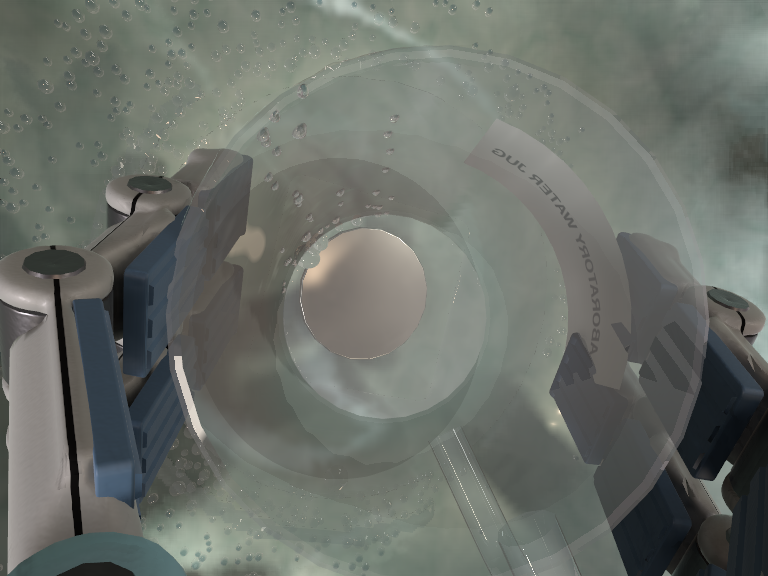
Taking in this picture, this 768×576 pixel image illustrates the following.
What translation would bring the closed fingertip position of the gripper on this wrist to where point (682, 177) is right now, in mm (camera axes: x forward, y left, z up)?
(138, -125, 54)

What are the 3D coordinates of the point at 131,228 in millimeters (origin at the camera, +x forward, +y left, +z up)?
(106, 41, 10)

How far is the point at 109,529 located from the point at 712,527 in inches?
3.81

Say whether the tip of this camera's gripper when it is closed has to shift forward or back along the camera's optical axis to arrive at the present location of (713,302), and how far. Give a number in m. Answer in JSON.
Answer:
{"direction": "back", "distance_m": 0.026}

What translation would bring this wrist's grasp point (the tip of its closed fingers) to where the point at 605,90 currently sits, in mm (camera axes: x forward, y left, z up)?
(130, -88, 90)

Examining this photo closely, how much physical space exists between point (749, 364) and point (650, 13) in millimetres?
204

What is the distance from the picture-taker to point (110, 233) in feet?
0.344

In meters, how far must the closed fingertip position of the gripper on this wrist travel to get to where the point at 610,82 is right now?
0.182

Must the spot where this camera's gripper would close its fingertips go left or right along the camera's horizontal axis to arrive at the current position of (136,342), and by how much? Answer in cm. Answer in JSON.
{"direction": "left", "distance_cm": 4.5}

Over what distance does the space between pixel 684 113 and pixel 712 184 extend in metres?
0.034

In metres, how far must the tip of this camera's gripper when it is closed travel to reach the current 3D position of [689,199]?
0.195

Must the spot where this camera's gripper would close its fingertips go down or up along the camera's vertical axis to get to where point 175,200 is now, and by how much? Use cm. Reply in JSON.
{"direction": "up", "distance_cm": 2.1}

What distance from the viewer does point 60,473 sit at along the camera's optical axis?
0.062 m

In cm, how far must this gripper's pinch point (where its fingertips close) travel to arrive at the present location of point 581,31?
18.0

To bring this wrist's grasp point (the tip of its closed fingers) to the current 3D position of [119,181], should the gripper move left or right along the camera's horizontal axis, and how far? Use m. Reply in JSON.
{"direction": "left", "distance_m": 0.056}

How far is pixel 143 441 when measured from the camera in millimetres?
108

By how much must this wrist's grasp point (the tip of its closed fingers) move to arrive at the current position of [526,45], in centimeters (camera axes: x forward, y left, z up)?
(12.2, -5.2, 10.6)

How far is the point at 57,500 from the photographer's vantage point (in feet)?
0.200

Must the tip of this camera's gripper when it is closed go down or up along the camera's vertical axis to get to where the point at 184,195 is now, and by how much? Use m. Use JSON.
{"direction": "up", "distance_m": 0.022}

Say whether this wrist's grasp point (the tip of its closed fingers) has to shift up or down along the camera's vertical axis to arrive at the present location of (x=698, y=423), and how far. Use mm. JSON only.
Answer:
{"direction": "down", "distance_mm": 17}
